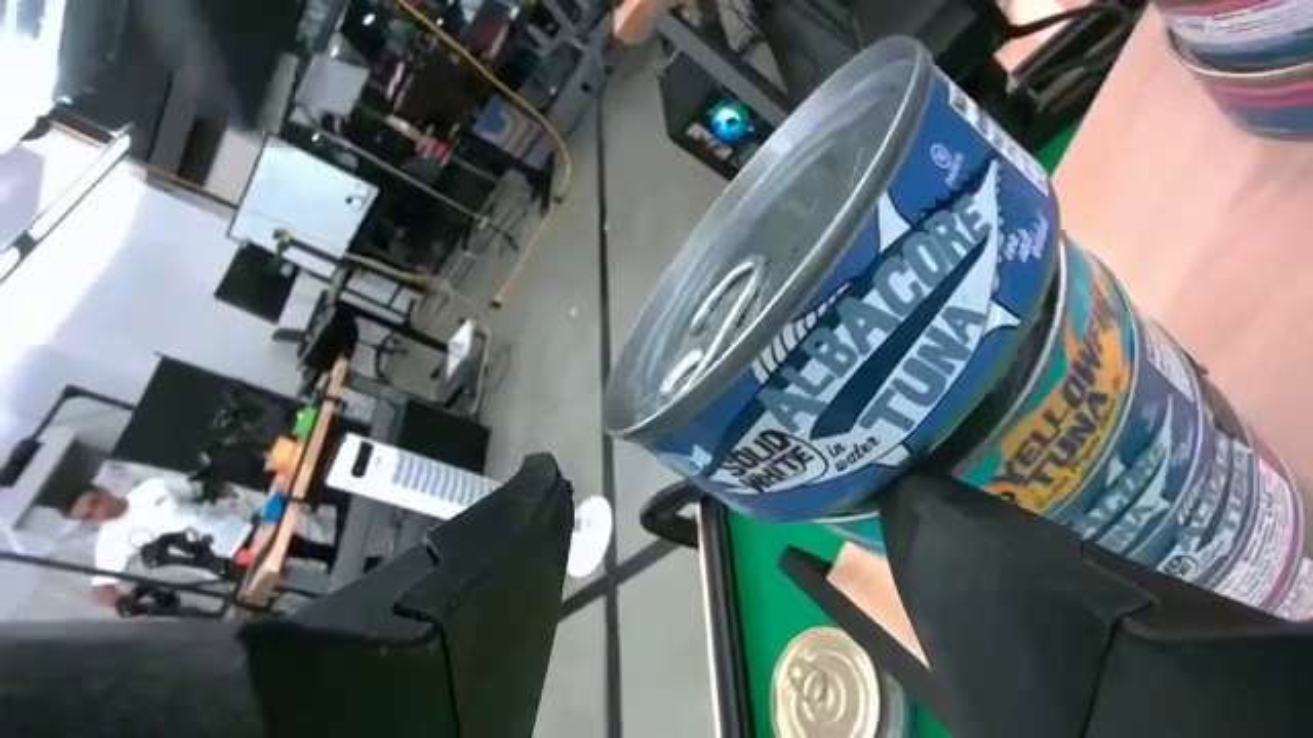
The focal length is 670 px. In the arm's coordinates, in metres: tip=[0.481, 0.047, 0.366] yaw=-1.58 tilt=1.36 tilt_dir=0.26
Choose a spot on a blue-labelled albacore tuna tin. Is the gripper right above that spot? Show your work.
Blue-labelled albacore tuna tin: at (842, 337)
Spot straight below the gripper: (724, 490)
Gap right in the image: about 0.031 m
Gap up in the image: about 0.005 m
Image right, in the arm's axes = (cos(yaw), sin(yaw)) = (cos(-1.58), sin(-1.58)) = (-0.009, -1.000)
Image up, in the arm's axes = (-sin(yaw), cos(yaw)) = (1.000, -0.009)
Move = gap right * image right + gap up * image up = 0.031 * (-0.009, -1.000) + 0.005 * (1.000, -0.009) = (0.005, -0.031) m
New position = tip + move = (0.481, 0.047) + (0.005, -0.031) = (0.486, 0.016) m
Length of the move = sqrt(0.005^2 + (-0.031)^2) = 0.031 m
Lined up (within 0.02 m)? 0.031 >= 0.02, so no
